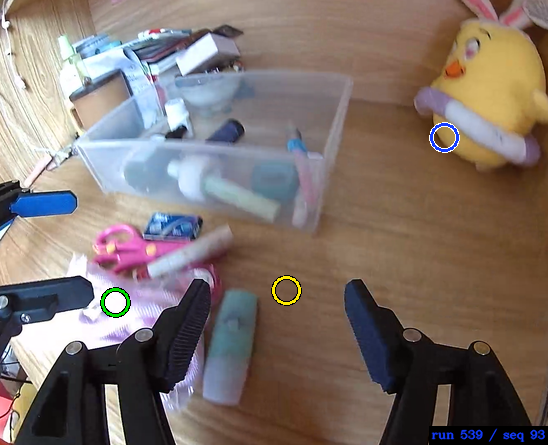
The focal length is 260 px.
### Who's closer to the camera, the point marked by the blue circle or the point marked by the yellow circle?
The point marked by the yellow circle.

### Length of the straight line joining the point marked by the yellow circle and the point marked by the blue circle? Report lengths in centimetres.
~23.4 cm.

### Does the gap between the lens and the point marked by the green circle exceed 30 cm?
No.

